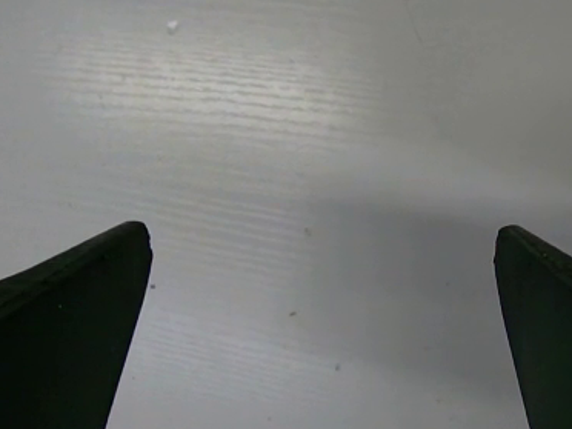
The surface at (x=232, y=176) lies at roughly 26.9 centimeters from the camera.
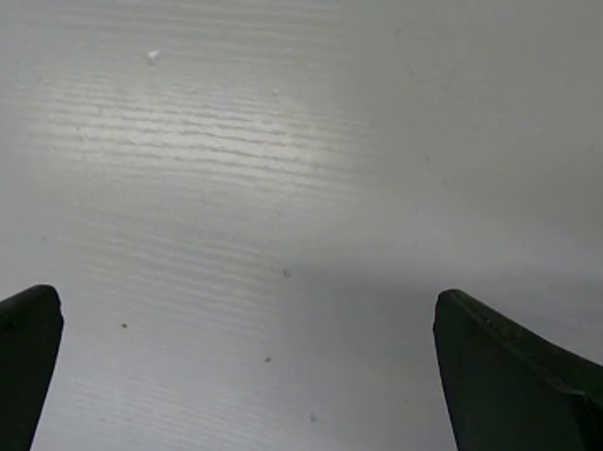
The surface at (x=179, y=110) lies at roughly 27.5 centimeters from the camera.
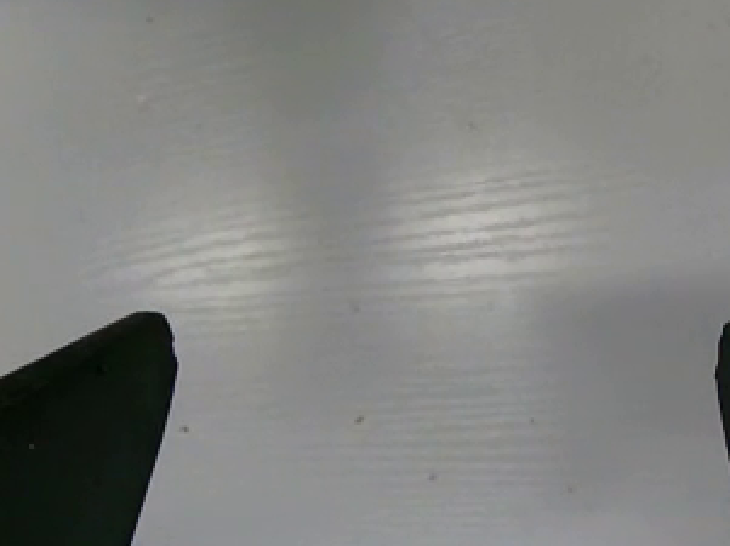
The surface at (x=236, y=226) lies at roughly 34.1 centimeters from the camera.
